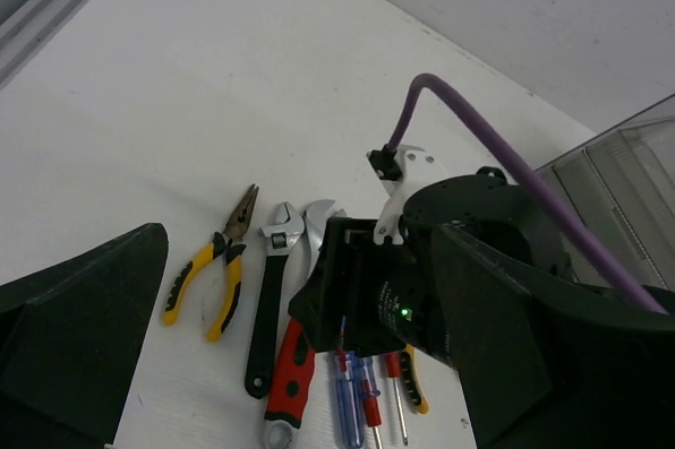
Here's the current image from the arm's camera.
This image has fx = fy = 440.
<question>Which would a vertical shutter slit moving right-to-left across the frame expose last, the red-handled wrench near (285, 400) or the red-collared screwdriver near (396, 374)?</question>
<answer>The red-handled wrench.</answer>
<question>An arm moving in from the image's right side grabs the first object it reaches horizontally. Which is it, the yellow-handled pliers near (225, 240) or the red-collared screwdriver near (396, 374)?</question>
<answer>The red-collared screwdriver.</answer>
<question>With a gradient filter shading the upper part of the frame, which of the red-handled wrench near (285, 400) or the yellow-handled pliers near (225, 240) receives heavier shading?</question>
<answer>The yellow-handled pliers.</answer>
